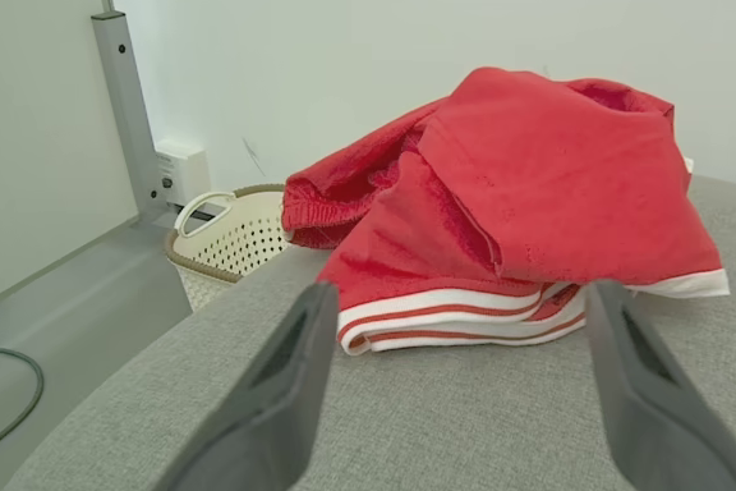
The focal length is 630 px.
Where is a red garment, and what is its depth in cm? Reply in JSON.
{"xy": [507, 198], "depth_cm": 25.5}
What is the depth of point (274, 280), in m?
0.35
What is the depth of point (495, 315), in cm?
26.2
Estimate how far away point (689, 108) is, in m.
0.61
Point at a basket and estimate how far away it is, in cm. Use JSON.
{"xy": [240, 221], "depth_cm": 85.8}
